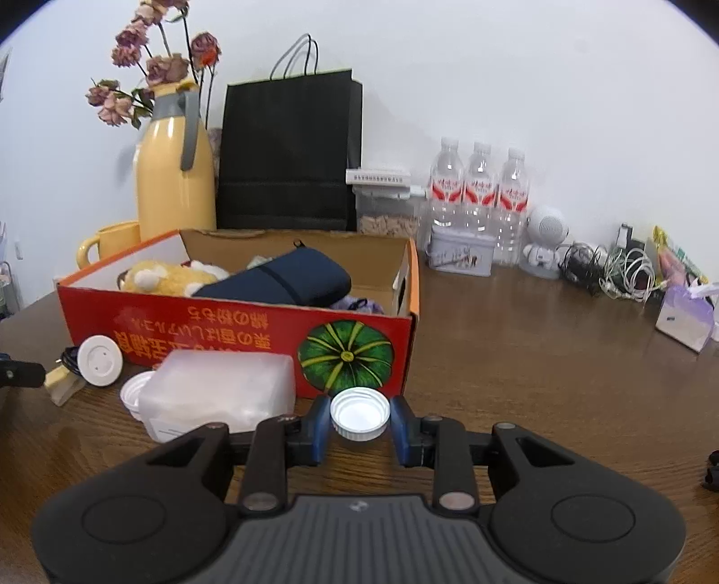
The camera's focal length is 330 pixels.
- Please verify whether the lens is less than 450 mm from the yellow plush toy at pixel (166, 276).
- Yes.
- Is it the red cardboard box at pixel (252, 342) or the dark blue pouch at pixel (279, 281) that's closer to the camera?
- The red cardboard box.
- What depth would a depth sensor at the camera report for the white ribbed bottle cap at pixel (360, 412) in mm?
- 126 mm.
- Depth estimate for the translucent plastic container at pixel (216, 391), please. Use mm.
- 163 mm.
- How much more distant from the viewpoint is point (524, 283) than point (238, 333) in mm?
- 294 mm.
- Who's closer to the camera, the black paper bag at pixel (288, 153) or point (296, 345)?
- Point (296, 345).
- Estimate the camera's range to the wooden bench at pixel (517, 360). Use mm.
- 282 mm.
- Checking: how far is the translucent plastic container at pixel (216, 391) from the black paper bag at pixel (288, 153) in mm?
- 472 mm.
